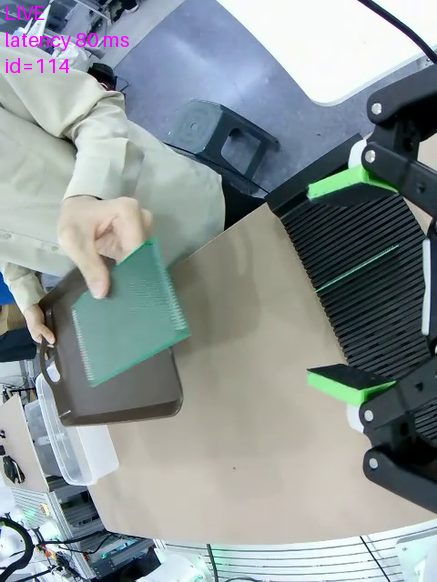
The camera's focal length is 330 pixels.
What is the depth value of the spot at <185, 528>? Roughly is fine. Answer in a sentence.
Seen from the camera, the spot at <185, 528> lies at a depth of 24 inches.
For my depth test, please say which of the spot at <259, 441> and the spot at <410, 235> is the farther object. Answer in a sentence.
Seen from the camera, of the spot at <259, 441> and the spot at <410, 235> the further one is the spot at <259, 441>.
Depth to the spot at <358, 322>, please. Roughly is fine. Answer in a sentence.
The photo places the spot at <358, 322> at a depth of 17 inches.
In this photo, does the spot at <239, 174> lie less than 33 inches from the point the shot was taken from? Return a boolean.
False
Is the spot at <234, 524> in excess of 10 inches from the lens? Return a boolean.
True
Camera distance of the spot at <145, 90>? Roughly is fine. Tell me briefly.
The depth of the spot at <145, 90> is 84 inches.
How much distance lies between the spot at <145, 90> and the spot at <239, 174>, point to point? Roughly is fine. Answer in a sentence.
The distance of the spot at <145, 90> from the spot at <239, 174> is about 55 inches.
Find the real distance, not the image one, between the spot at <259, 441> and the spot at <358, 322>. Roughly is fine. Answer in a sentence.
A straight line from the spot at <259, 441> to the spot at <358, 322> would be 11 inches long.
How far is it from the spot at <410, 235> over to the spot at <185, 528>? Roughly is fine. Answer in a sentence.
The distance separating the spot at <410, 235> and the spot at <185, 528> is roughly 30 inches.
